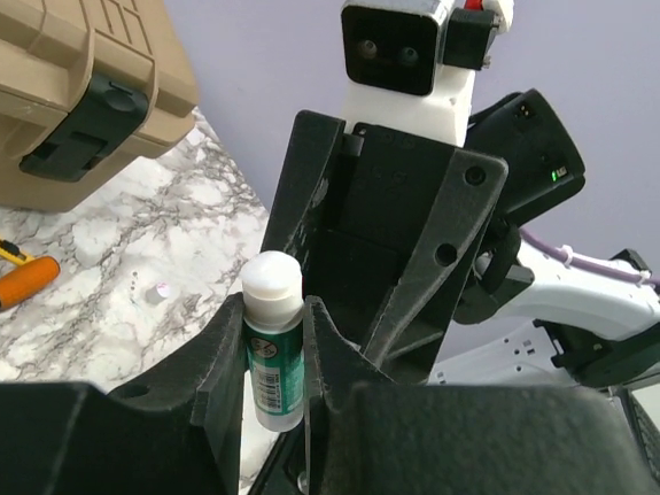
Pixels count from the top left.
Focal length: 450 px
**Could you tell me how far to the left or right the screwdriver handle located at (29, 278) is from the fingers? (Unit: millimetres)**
228 millimetres left

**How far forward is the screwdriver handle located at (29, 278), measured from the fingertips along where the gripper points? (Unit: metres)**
0.151 metres

